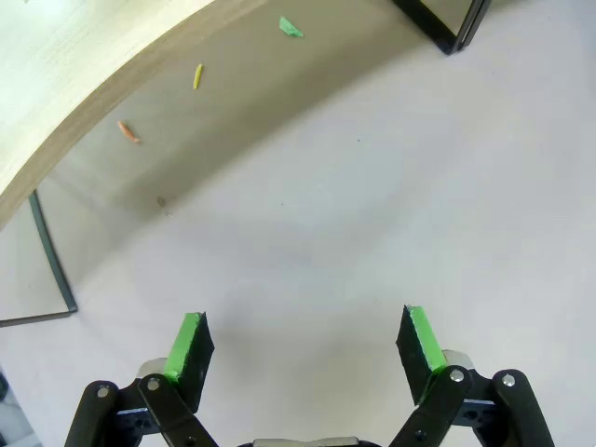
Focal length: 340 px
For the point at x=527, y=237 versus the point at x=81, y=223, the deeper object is the point at x=81, y=223.
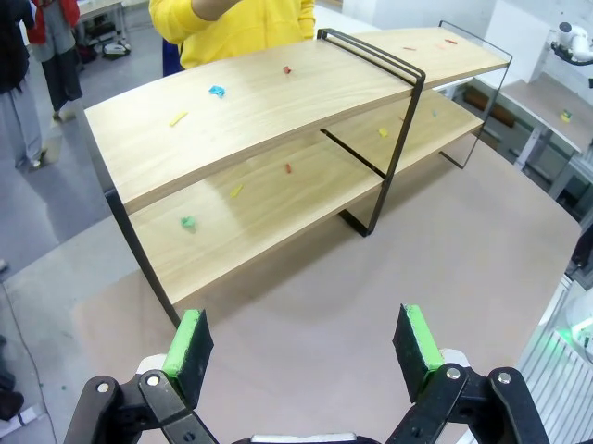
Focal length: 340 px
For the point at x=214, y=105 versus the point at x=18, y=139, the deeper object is the point at x=18, y=139.
